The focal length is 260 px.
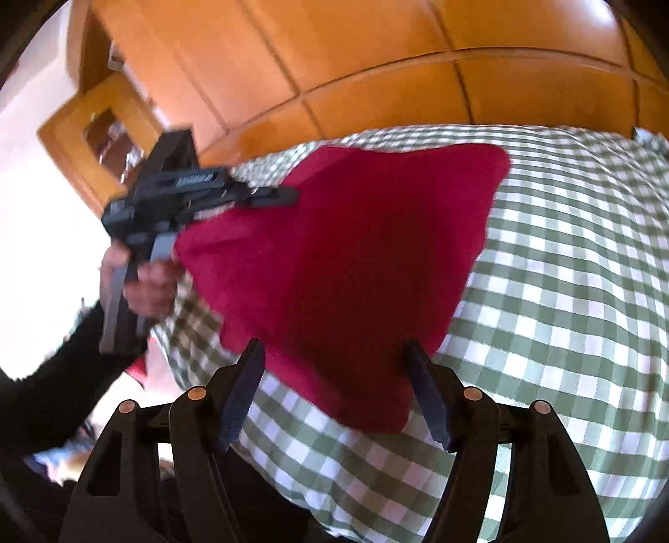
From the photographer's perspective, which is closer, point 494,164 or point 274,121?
point 494,164

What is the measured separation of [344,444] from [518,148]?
1.341ft

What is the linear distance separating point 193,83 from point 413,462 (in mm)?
1180

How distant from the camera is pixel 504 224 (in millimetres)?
204

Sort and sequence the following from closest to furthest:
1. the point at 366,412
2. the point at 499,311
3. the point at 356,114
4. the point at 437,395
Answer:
the point at 437,395, the point at 366,412, the point at 499,311, the point at 356,114

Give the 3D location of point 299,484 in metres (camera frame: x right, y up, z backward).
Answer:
(-0.026, -0.148, -0.142)

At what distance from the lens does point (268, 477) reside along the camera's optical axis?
6.10 inches

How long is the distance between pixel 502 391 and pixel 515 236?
13.8cm

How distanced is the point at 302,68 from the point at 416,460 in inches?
30.06

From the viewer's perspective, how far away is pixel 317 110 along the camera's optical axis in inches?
23.61

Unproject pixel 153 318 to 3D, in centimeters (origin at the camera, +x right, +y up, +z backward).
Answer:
(-16.0, -3.5, -18.5)

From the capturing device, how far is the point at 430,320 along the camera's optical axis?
158 millimetres

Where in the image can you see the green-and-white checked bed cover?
(563, 271)

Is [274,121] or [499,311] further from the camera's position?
[274,121]

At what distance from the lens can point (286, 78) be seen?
0.545 m

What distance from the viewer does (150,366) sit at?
1614 millimetres

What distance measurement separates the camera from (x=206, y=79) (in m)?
0.633

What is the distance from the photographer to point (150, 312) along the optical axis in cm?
18.0
